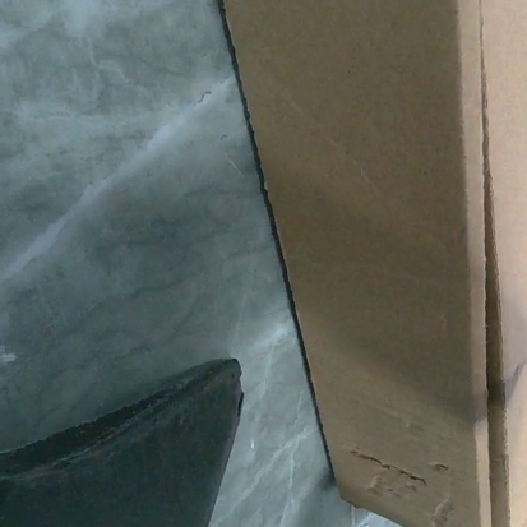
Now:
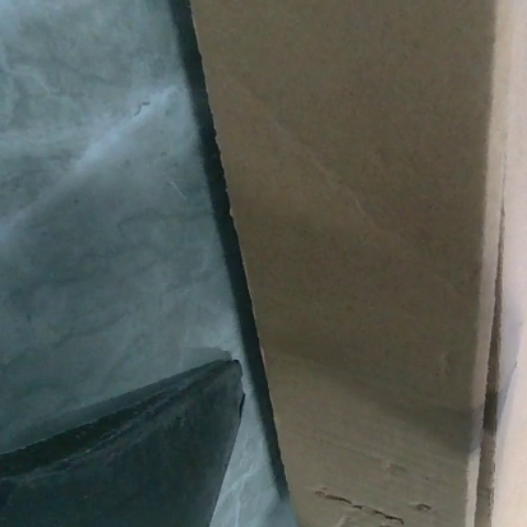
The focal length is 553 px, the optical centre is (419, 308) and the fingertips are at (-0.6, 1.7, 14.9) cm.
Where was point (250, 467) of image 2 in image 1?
[304, 429]
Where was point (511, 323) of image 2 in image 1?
[517, 291]
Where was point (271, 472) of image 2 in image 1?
[319, 433]
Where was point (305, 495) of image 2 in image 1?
[342, 454]
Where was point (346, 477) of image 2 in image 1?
[374, 437]
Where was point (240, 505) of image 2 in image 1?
[294, 464]
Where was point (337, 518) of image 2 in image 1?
[370, 478]
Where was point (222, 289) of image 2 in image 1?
[276, 260]
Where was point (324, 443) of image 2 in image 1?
[353, 403]
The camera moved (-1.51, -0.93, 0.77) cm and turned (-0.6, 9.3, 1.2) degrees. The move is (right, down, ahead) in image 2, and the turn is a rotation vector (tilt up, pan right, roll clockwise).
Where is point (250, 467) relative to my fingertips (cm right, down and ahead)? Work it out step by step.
Same point in image 1: (304, 429)
Lens distortion: small
Corrected for the turn = (304, 429) rotated by (0.6, -9.3, -1.2) degrees = (209, 432)
Parallax in x = 209 - 250 = -41 px
Pixels from centre = 209 - 419 = -210 px
Depth = (focal length * move right - pixels from centre * move ahead) / parallax = (553 * (-1.51) - (-210) * 0.77) / (-41) = (-835.03 - (-161.7)) / (-41) = -673.33 / (-41) = 16.4 cm
Right of the camera = (x - centre x) * depth / focal length = (250 - 419) * 16.4 / 553 = -5.0 cm
Down from the camera = (y - centre y) * depth / focal length = (467 - 308) * 16.4 / 553 = 4.7 cm
From the fingertips = (right, down, depth) - fingertips = (-5.0, 4.7, 16.4) - (-0.6, 1.7, 14.9) = (-4.4, 3.0, 1.5) cm
Is that point where the fingertips would close? no
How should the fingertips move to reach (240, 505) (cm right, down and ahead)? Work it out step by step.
Same point in image 1: (294, 464)
Lens distortion: small
Corrected for the turn = (294, 464) rotated by (0.6, -9.3, -1.2) degrees = (199, 469)
Parallax in x = 199 - 240 = -41 px
Pixels from centre = 199 - 419 = -220 px
Depth = (focal length * move right - pixels from centre * move ahead) / parallax = (553 * (-1.51) - (-220) * 0.77) / (-41) = (-835.03 - (-169.4)) / (-41) = -665.63 / (-41) = 16.2 cm
Right of the camera = (x - centre x) * depth / focal length = (240 - 419) * 16.2 / 553 = -5.2 cm
Down from the camera = (y - centre y) * depth / focal length = (505 - 308) * 16.2 / 553 = 5.8 cm
From the fingertips = (right, down, depth) - fingertips = (-5.2, 5.8, 16.2) - (-0.6, 1.7, 14.9) = (-4.6, 4.1, 1.3) cm
Is that point where the fingertips would close? no
